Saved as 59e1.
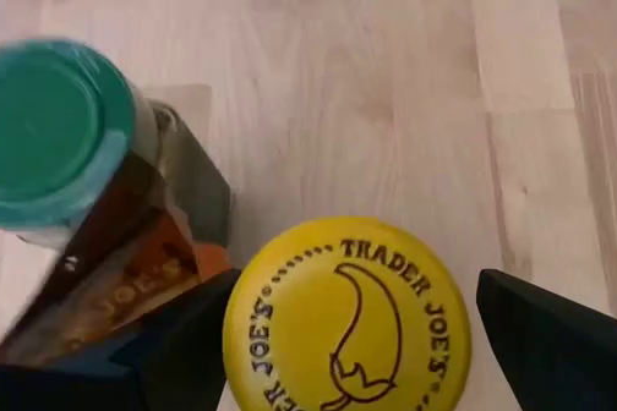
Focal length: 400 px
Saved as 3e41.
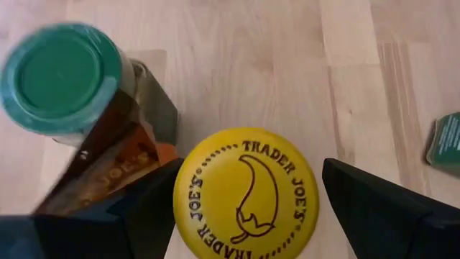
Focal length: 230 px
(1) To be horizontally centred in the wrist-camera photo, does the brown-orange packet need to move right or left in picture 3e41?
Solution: Right.
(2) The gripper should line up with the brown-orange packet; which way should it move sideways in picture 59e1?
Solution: Left.
